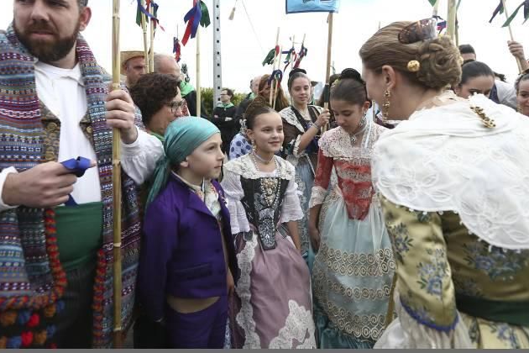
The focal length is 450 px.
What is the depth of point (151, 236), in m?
1.27
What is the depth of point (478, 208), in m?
0.90
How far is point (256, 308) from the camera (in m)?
1.63
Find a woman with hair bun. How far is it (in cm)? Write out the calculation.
Position in the image: (349, 227)
Opposite edges: (349, 68), (352, 345)
Apparent size = √((352 − 349)² + (345 − 68)²) = 277 px
Real size ≈ 111.8 cm
Depth = focal length × real size / apparent size = 450 × 111.8 / 277 = 181.6 cm
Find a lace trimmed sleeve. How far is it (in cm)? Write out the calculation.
Position in the image: (321, 179)
Opposite edges: (316, 205), (321, 146)
Apparent size = √((321 − 316)² + (205 − 146)²) = 59 px
Real size ≈ 26.0 cm
Depth = focal length × real size / apparent size = 450 × 26.0 / 59 = 198.3 cm
